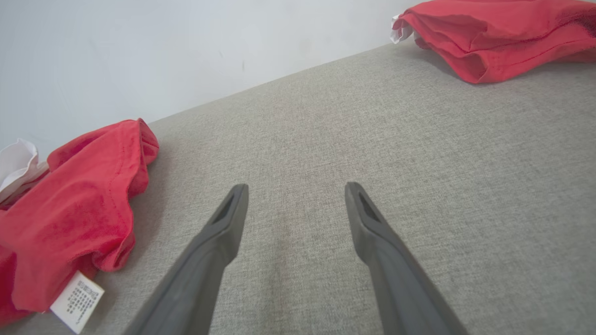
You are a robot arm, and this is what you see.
What's the camera's distance to the surface at (282, 318), in cm?
Answer:
11.2 centimetres.
In terms of distance to the camera, which is greater: the surface at (340, 18) or the surface at (318, 158)?
Answer:
The surface at (340, 18).
What's the camera depth reading for the surface at (378, 64), in cm?
Answer:
28.8 centimetres.
Need the closer of the surface at (536, 294) and the surface at (563, 200) to the camera.
Answer:
The surface at (536, 294).
Compute the depth of the surface at (50, 190) in camera coordinates. (Unit: cm)
Answer:
17.8 centimetres.
